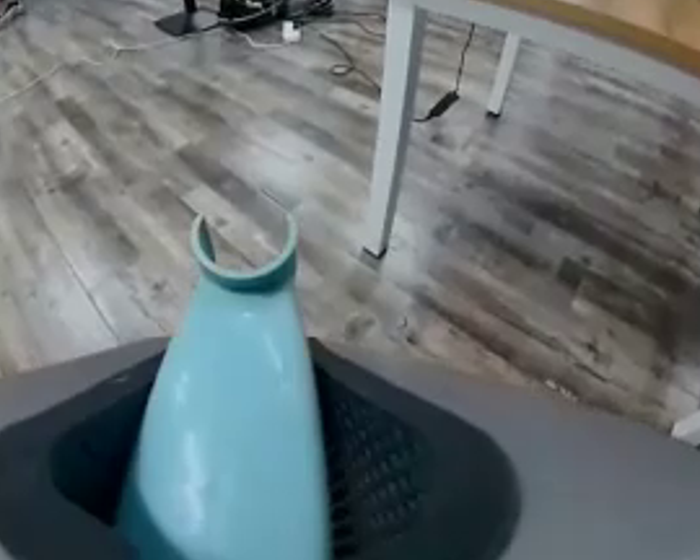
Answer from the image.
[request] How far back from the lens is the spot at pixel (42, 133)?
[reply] It's roughly 130 centimetres from the lens.
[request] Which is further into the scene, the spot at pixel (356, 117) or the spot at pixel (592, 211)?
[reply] The more distant is the spot at pixel (356, 117).
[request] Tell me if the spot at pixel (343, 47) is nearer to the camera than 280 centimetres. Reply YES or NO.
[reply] YES
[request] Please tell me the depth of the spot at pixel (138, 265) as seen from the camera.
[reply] Depth: 103 centimetres.
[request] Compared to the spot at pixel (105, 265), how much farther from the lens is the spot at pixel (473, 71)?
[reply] 73 centimetres.
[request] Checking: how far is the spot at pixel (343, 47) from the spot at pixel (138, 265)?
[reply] Best guess: 153 centimetres.
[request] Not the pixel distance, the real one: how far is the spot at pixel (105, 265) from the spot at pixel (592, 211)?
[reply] About 155 centimetres, straight-line.
